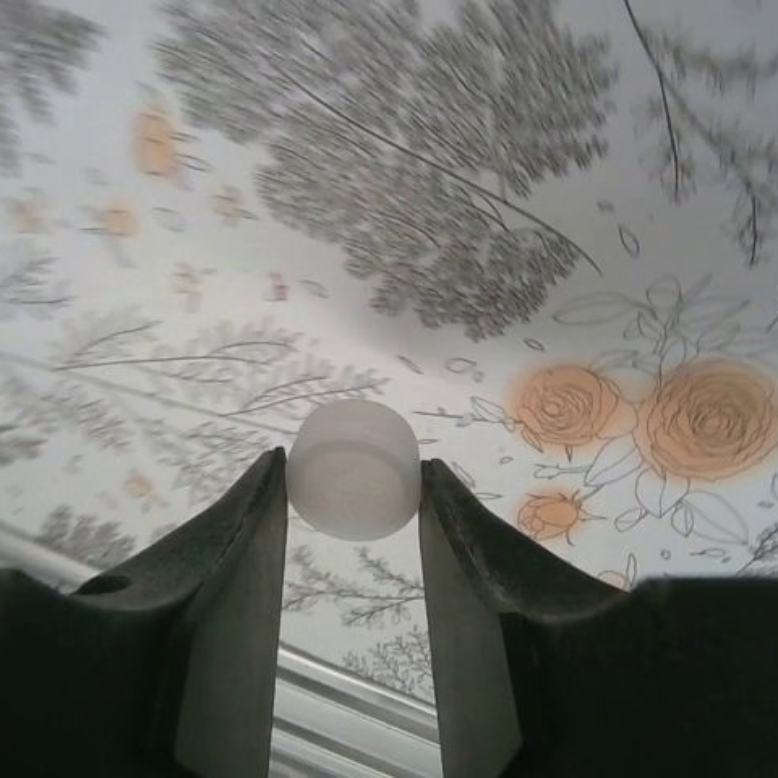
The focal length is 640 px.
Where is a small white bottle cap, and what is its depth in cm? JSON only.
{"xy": [354, 461], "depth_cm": 13.6}
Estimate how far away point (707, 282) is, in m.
0.169
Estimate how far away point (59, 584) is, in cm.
26.3
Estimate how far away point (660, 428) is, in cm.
18.8
